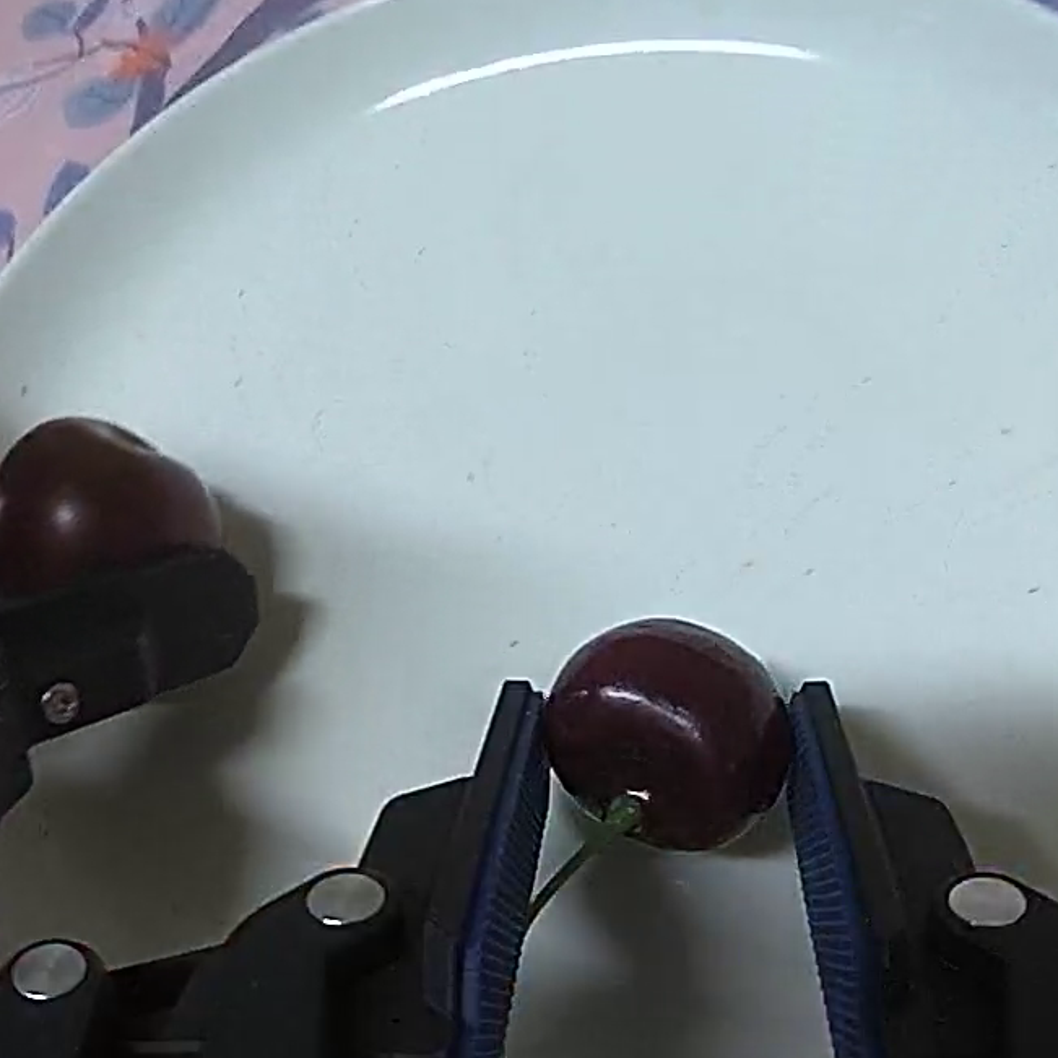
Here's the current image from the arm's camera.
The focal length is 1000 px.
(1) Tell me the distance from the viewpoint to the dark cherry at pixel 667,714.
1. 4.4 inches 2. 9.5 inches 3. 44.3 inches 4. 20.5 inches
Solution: 1
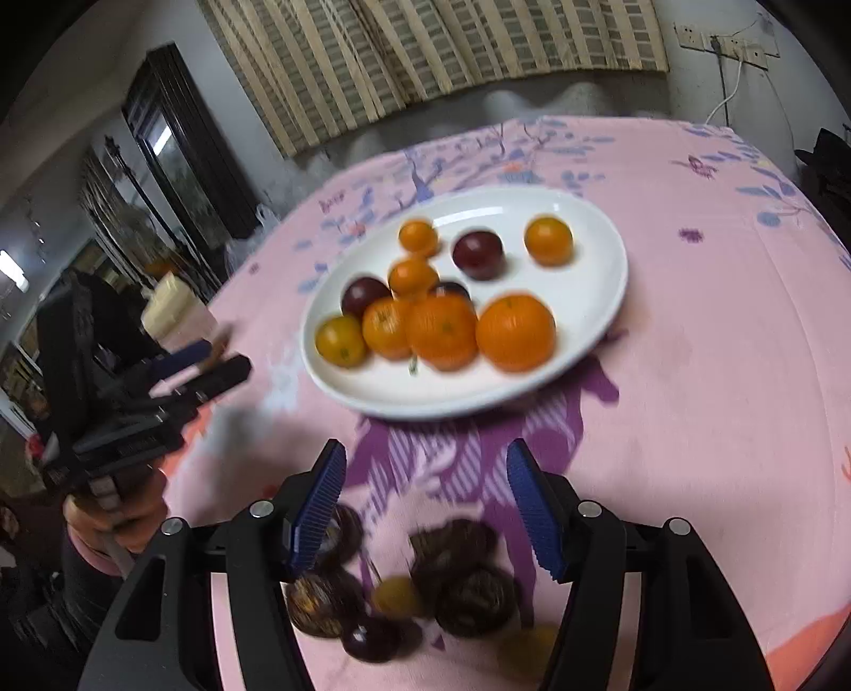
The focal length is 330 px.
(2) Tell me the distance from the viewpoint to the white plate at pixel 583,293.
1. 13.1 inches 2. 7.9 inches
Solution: 2
